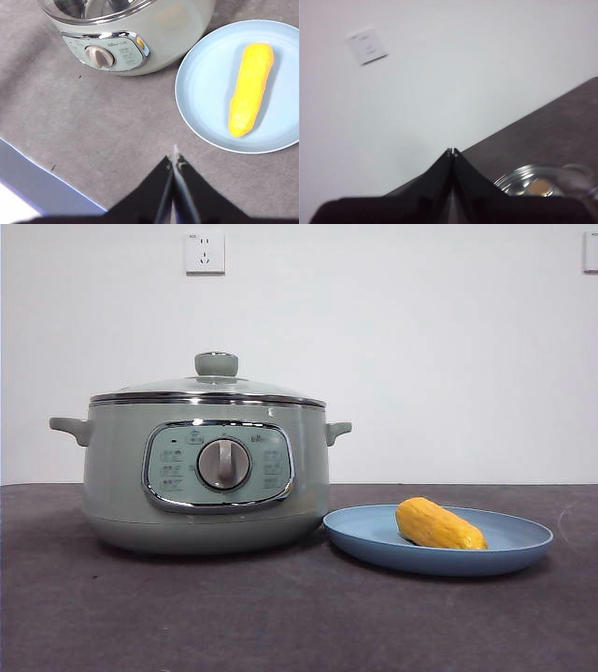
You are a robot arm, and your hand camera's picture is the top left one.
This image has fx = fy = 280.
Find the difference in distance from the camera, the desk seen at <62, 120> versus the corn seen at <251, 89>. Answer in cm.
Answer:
12.5
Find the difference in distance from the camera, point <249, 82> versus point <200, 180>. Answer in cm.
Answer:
24.1
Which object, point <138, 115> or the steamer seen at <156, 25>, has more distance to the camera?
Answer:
point <138, 115>
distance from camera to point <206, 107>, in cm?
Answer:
38.5
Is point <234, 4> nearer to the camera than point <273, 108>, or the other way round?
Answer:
point <273, 108>
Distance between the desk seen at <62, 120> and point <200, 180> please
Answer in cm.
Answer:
39.6
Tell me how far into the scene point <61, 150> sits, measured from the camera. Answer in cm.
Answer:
44.3
